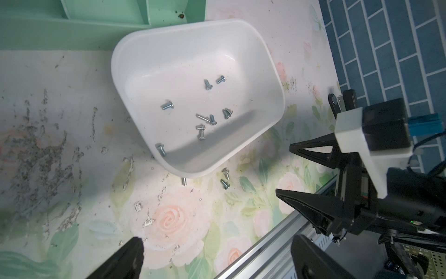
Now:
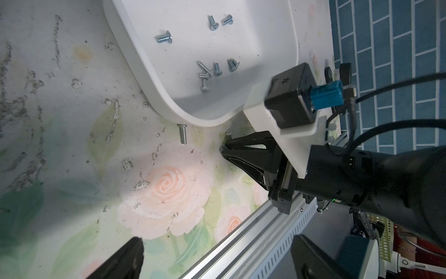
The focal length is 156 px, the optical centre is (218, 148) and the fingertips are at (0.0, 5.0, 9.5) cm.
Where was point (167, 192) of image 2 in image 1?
[170, 227]
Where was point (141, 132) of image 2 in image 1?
[149, 179]
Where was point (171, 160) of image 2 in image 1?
[174, 200]
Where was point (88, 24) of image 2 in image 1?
[114, 108]
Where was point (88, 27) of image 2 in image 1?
[114, 110]
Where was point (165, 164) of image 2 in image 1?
[168, 203]
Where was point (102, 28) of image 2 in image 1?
[123, 108]
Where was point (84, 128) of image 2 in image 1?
[108, 182]
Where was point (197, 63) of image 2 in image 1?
[196, 116]
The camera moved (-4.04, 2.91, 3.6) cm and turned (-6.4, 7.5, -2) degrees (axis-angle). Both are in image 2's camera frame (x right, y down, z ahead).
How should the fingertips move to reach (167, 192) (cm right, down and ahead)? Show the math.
Match in image 1: (170, 227)
Lens distortion: small
Without the rotation = (170, 227) rotated by (6.4, -7.5, 2) degrees = (147, 207)
Disparity in x = 147 - 167 = -20 px
Pixels from centre = 147 - 218 = -71 px
Depth = (focal length × move right - pixels from centre × move ahead) / disparity = (156 × (-4.04) - (-71) × 3.6) / (-20) = (-630.24 - (-255.6)) / (-20) = -374.64 / (-20) = 18.7 cm
Right of the camera ≈ -6.1 cm
Down from the camera ≈ 4.9 cm
From the fingertips = (right, down, depth) - fingertips = (-6.1, 4.9, 18.7) - (0.0, 5.0, 9.5) = (-6.1, -0.1, 9.2) cm
Between the fingers? no
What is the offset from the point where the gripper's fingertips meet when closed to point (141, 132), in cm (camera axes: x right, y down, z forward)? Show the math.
Match in image 1: (149, 179)
Lens distortion: small, but non-square pixels can throw off triangulation
Depth ≈ 16.7 cm
Right of the camera = (x - centre x) × depth / focal length = (141 - 218) × 16.7 / 156 = -8.2 cm
Down from the camera = (y - centre y) × depth / focal length = (132 - 148) × 16.7 / 156 = -1.7 cm
From the fingertips = (right, down, depth) - fingertips = (-8.2, -1.7, 16.7) - (0.0, 5.0, 9.5) = (-8.2, -6.7, 7.2) cm
Between the fingers? no
